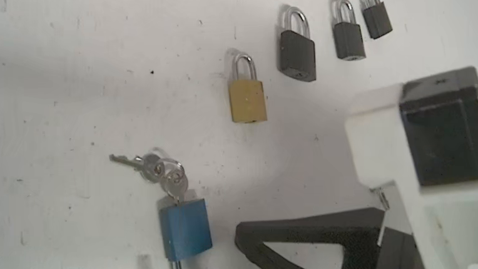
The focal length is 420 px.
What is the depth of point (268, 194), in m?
0.269
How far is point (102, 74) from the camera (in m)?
0.209
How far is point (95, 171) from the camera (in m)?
0.196
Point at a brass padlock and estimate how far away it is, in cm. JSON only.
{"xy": [249, 111], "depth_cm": 26.5}
